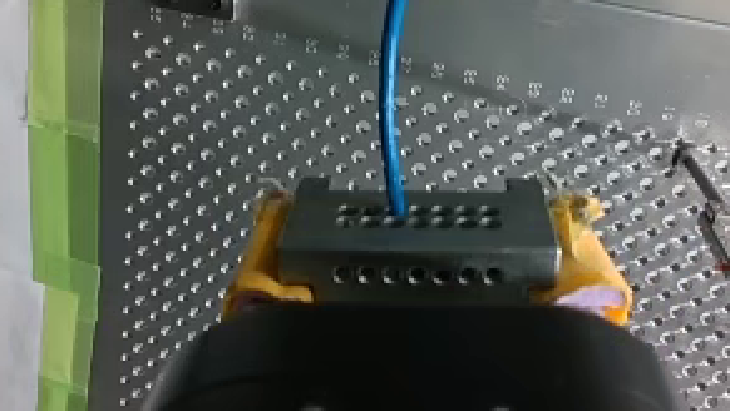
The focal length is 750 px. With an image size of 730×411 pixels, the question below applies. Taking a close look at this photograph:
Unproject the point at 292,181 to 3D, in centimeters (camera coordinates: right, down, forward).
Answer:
(-5.0, -1.7, 52.8)

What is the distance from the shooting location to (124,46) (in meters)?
0.52

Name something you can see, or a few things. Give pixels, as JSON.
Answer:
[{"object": "grey connector", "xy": [415, 229]}]

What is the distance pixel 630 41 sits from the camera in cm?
44.6

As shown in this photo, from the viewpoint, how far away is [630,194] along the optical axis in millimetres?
480

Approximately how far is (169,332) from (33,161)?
0.17 meters

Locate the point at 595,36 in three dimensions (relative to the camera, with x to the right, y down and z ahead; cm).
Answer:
(14.0, -10.3, 44.9)

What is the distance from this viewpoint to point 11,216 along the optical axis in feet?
2.02

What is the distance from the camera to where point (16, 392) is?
0.67 m

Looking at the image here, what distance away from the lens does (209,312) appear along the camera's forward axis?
0.58m

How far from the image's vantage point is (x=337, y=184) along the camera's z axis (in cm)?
52.3

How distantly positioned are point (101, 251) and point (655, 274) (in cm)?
40.6

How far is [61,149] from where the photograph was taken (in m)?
0.58

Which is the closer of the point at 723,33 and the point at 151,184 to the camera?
the point at 723,33

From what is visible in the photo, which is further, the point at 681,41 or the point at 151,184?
the point at 151,184

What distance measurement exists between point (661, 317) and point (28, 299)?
0.49m

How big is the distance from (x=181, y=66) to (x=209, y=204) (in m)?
0.10
